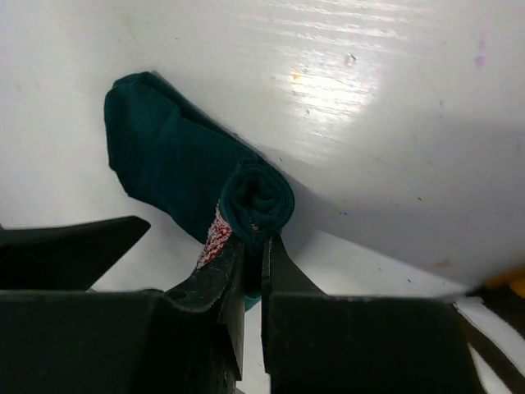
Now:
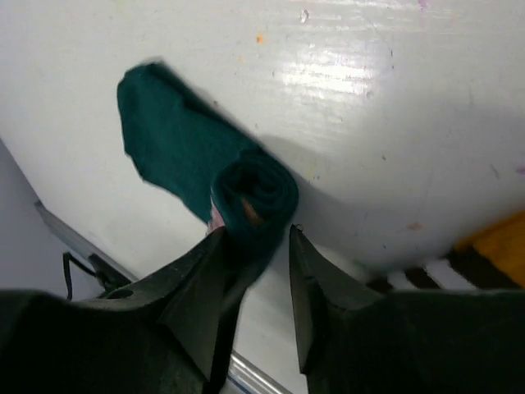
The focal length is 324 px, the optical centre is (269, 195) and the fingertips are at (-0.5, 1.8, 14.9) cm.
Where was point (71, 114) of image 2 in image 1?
[49, 130]
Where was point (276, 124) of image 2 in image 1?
[304, 160]
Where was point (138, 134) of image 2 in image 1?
[125, 147]
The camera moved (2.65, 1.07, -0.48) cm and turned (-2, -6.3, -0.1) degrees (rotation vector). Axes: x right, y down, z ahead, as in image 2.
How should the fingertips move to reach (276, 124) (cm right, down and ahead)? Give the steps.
In image 1: (304, 160)
Lens distortion: small
With the camera's turn undone = (304, 160) rotated by (2, 6.3, 0.1) degrees = (341, 148)
Disparity in x = 341 - 276 = 65 px
Pixels from centre = 341 - 269 = 72 px
Depth = (focal length * move right - pixels from centre * move ahead) / disparity = (324 * 2.65 - 72 * (-0.48)) / 65 = (858.6 - (-34.56)) / 65 = 893.16 / 65 = 13.7 cm
Right of the camera = (x - centre x) * depth / focal length = (276 - 269) * 13.7 / 324 = 0.3 cm
Down from the camera = (y - centre y) * depth / focal length = (124 - 195) * 13.7 / 324 = -3.0 cm
From the fingertips = (right, down, depth) - fingertips = (0.3, -3.0, 13.7) - (-0.5, 1.8, 14.9) = (0.8, -4.8, -1.2) cm
Between the fingers? no
